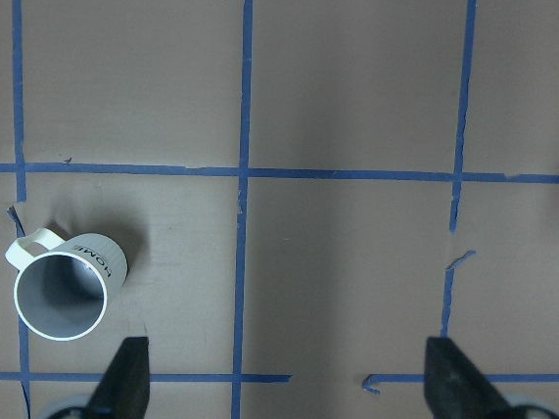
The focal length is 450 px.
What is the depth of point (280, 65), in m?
0.492
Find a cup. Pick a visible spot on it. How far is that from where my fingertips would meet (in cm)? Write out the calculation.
Where the fingertips would meet: pixel (283, 348), depth ≈ 16.0 cm
Cup: pixel (66, 284), depth ≈ 50.5 cm
Ahead = object depth − fingertip depth = 50.5 − 16.0 = 34.5 cm
Right of the fingertips ≈ -21.5 cm
Down from the fingertips ≈ 5.2 cm
Distance = √(ahead² + right² + down²) = √(34.5² + (-21.5)² + 5.2²) = 41.0 cm
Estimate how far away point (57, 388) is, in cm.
52.2
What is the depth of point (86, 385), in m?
0.523
